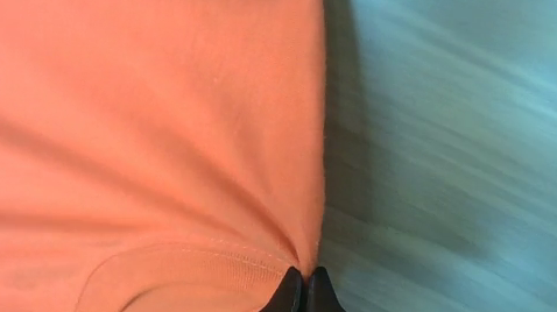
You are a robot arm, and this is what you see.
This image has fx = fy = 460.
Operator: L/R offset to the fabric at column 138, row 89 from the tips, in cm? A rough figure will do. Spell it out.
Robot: Left: six centimetres.
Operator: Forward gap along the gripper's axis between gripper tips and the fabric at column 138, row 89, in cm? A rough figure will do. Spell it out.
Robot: Six centimetres.
